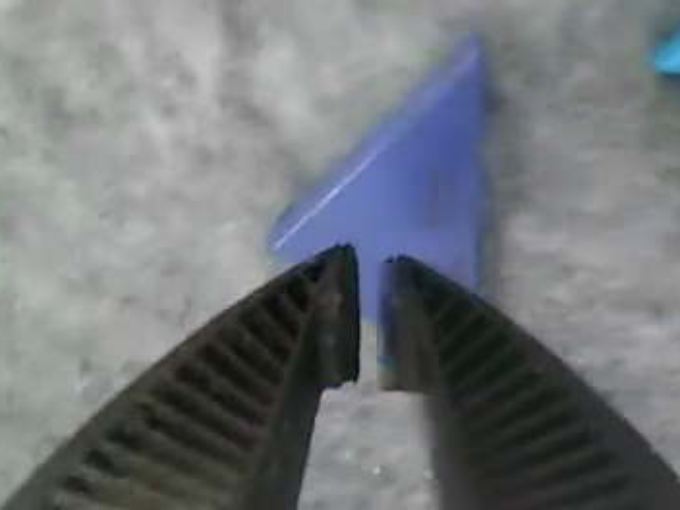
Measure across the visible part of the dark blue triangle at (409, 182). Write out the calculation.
Actual size ≈ 2.8 cm
Endpoints: (366, 138), (479, 254)
Size in pixels = √((479 − 366)² + (254 − 138)²) = 162 px
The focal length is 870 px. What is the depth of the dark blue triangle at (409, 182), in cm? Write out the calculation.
Distance from the camera = focal length × actual size / size in pixels = 870 × 2.8 / 162 = 15.0 cm
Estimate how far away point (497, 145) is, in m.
0.143
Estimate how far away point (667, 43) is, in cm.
13.4
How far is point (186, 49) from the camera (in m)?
0.137
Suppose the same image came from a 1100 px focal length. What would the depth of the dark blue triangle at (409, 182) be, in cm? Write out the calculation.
Distance from the camera = focal length × actual size / size in pixels = 1100 × 2.8 / 162 = 19.0 cm
